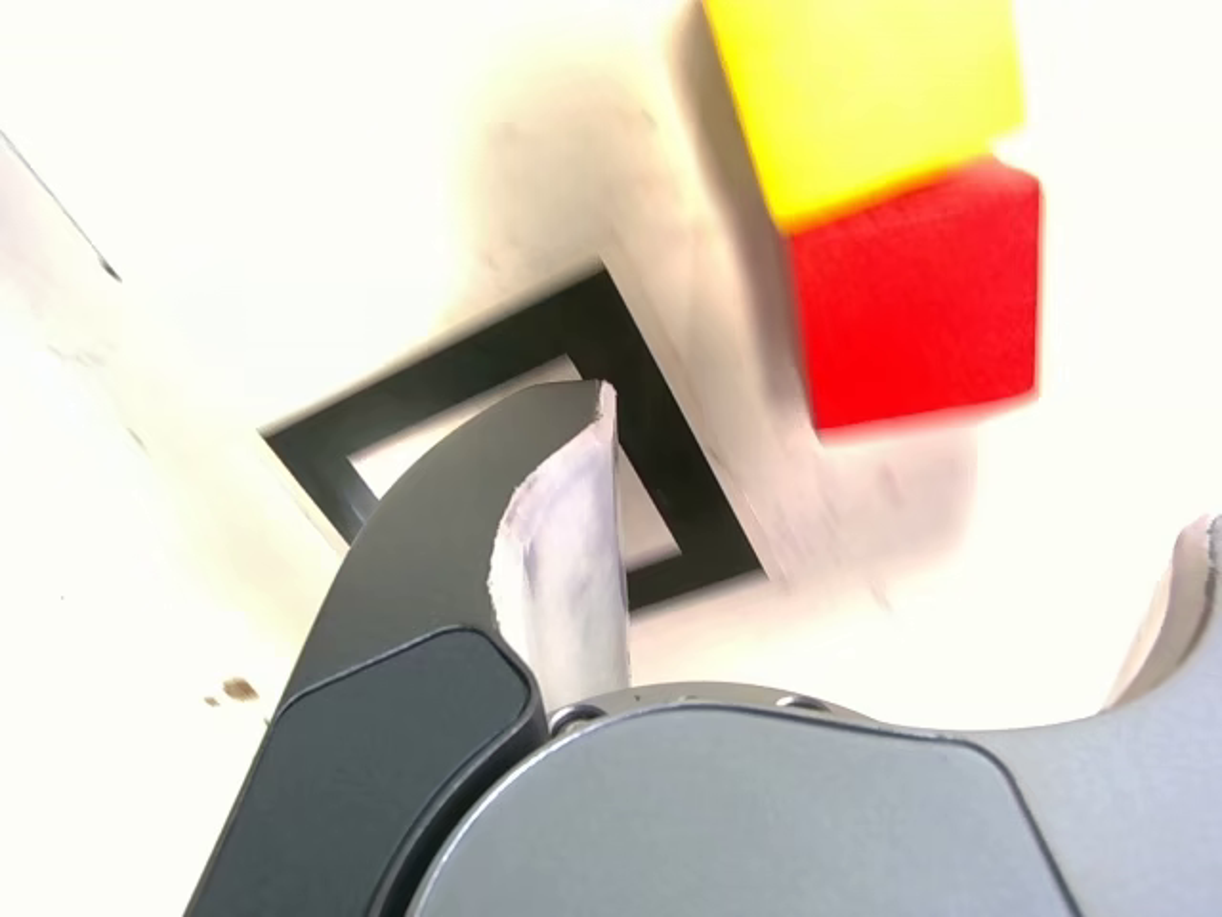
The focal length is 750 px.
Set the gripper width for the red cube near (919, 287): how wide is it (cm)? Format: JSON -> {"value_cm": 3.9}
